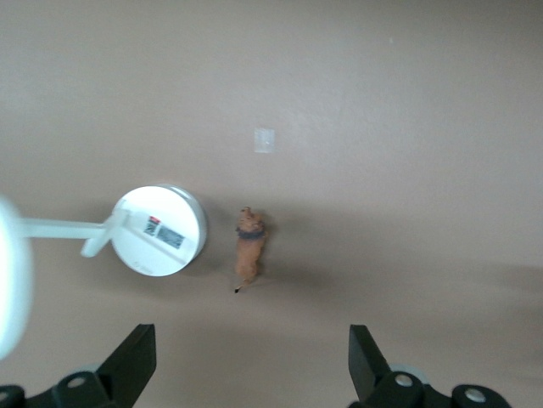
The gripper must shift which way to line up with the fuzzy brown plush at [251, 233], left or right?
left
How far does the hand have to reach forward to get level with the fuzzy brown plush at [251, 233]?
20.7cm
